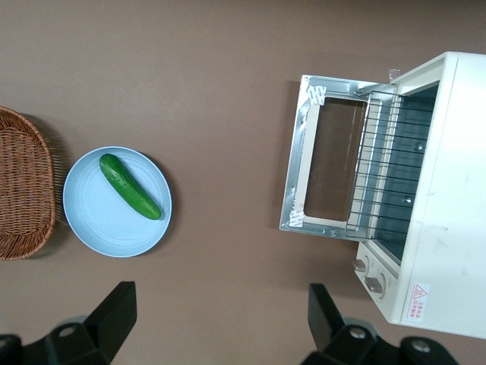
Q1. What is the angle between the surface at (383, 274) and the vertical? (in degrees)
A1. approximately 3°

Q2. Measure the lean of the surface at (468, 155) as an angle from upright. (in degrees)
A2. approximately 89°

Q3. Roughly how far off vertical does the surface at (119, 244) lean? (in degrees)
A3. approximately 71°

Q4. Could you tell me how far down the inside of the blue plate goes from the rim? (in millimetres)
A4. approximately 19 millimeters

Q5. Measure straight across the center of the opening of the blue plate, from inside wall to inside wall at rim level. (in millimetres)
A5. approximately 213 millimeters

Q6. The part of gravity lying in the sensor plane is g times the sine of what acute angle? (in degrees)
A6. approximately 9°

